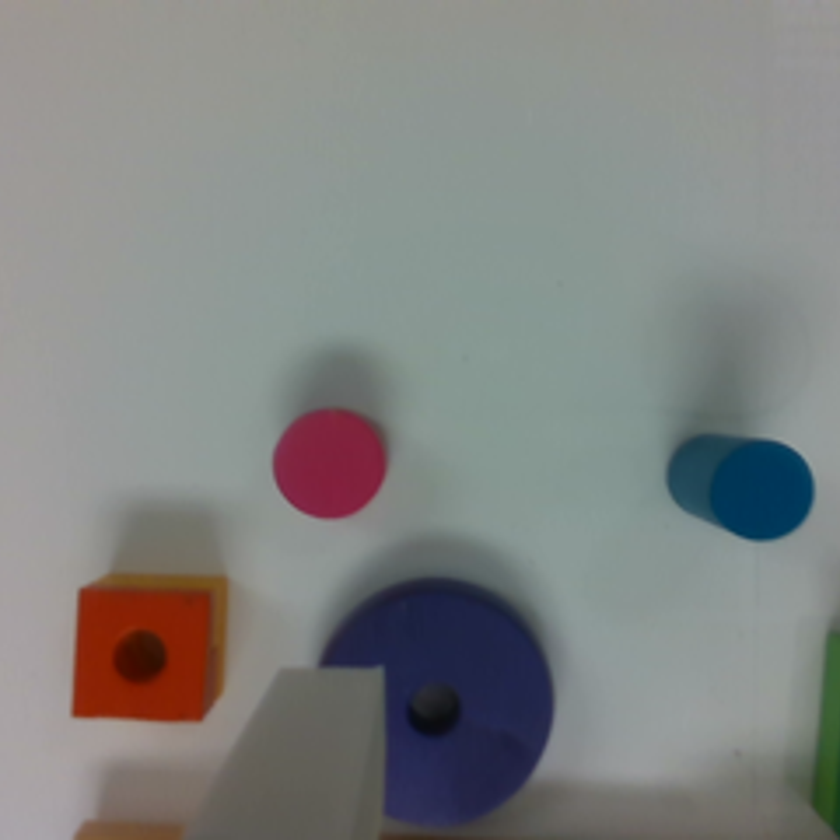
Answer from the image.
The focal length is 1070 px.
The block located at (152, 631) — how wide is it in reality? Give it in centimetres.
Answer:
In reality, the block located at (152, 631) is 4.3 centimetres wide.
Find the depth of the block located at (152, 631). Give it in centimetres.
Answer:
In camera coordinates, the block located at (152, 631) has a depth of 33.5 centimetres.
